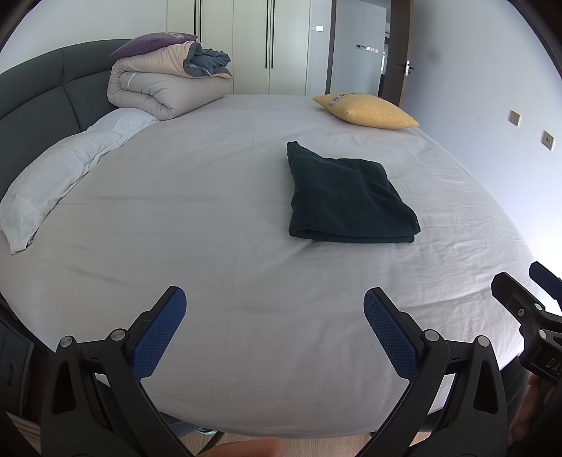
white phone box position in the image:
Can't see any white phone box.
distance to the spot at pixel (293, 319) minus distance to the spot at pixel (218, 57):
-0.730 m.
